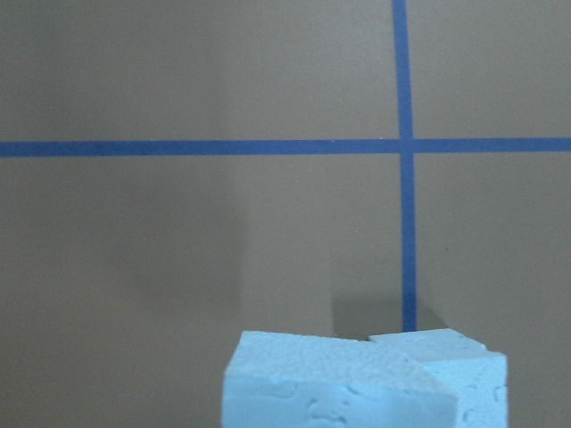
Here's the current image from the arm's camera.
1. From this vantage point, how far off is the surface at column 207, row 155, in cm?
26.7 centimeters.
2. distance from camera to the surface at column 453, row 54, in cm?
28.7 centimeters.
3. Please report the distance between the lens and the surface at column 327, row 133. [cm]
27.6 centimeters.
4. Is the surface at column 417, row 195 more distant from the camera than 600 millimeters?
No.
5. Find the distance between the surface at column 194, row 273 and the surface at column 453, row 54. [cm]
23.0 centimeters.
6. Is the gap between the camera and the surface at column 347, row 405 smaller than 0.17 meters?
Yes.
